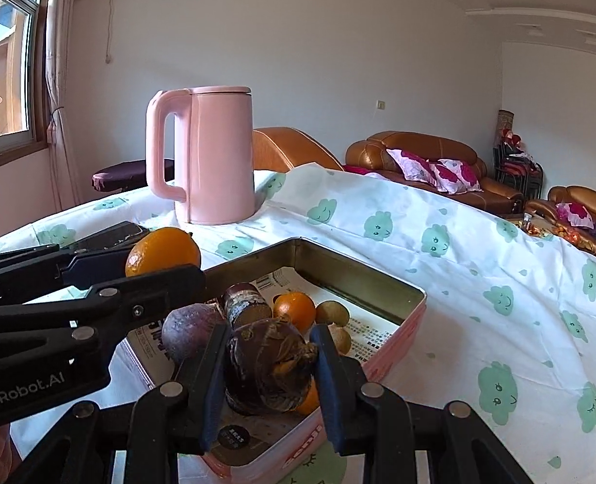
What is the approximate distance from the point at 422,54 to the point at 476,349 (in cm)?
356.4

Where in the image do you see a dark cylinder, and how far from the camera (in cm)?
(246,305), 21.6 cm

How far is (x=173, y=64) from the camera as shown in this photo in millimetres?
1886

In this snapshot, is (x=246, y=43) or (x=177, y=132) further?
(x=246, y=43)

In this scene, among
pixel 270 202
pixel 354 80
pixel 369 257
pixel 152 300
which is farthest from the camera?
pixel 354 80

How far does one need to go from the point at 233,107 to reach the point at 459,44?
4041 mm

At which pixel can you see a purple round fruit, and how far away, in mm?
[190,330], 168 mm

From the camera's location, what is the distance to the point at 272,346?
98 millimetres

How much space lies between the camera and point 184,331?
0.549 feet

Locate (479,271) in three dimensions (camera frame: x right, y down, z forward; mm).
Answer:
(256, 37, 360)

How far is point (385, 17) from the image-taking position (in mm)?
2372

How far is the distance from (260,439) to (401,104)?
3332 millimetres

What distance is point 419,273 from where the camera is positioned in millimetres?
344

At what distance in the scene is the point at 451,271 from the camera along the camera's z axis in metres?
0.35

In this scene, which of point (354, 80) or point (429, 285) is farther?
point (354, 80)

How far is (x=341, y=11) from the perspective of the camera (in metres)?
2.20

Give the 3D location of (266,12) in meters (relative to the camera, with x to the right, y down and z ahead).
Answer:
(-0.209, -1.973, 1.983)

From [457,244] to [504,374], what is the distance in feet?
0.77

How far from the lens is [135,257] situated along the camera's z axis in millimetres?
127
